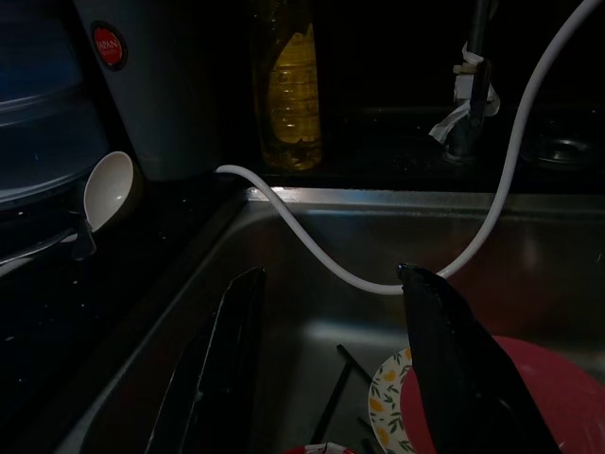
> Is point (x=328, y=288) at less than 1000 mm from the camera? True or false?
True
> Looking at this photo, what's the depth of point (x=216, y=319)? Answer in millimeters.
The depth is 81 mm.
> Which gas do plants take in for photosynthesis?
Carbon dioxide.
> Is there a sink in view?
Yes, a metal one.
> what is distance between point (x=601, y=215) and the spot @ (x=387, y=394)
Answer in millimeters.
Straight line: 294 mm.
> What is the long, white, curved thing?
A hose or tube.
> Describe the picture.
Two dark gripper fingers reach over a dimly lit metal sink holding dishes, with a white hose draped across it and a bottle of yellow liquid behind.
